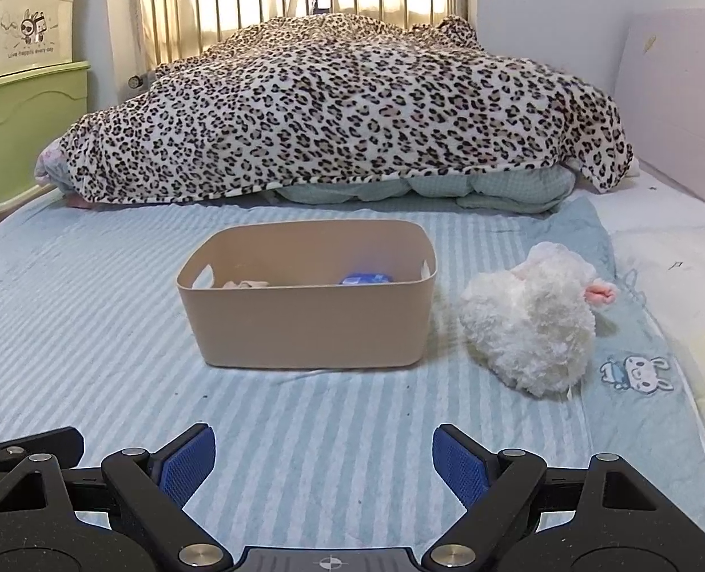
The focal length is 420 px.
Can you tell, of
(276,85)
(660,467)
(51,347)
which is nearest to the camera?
(660,467)

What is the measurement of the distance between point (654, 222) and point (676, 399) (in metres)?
0.468

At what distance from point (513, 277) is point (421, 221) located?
37.1cm

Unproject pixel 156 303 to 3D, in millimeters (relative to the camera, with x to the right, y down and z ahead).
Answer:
(-304, 23, 617)

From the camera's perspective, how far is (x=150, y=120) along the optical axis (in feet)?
3.187

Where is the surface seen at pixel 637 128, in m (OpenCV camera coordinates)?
(0.942, -0.548, 1.116)

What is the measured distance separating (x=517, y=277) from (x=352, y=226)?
239mm

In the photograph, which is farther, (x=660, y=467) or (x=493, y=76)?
(x=493, y=76)

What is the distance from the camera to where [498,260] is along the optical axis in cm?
73.3

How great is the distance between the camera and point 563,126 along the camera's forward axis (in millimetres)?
795

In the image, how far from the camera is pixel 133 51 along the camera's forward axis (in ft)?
5.097

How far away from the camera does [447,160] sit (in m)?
0.867

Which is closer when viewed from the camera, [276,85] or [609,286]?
[609,286]

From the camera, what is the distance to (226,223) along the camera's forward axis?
0.889m

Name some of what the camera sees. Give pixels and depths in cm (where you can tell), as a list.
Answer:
- pillow (697,286)
- blue packet (365,280)
- leopard-print blanket (350,107): 85.1 cm
- beige plastic bin (311,319): 44.7 cm
- white fluffy plush toy (531,322): 42.4 cm

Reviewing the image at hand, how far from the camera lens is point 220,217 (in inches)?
36.19

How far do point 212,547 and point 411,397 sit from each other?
0.413 meters

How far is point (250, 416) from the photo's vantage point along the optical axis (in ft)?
1.397
